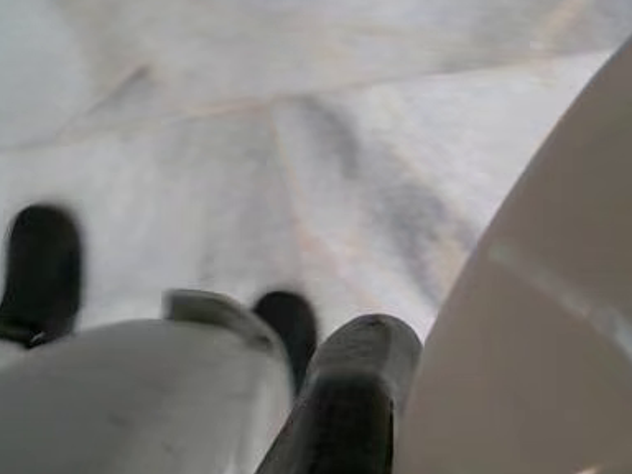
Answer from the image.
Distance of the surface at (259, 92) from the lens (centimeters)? 62.8 centimeters from the camera.
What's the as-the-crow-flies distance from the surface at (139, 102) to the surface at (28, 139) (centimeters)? Just about 10.9 centimeters.
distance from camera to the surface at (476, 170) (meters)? 0.626 meters or so.
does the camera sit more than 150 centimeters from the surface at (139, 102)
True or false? False
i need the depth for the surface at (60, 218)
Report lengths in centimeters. Depth: 64.2 centimeters.
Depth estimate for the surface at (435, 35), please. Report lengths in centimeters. Looks like 61.8 centimeters.
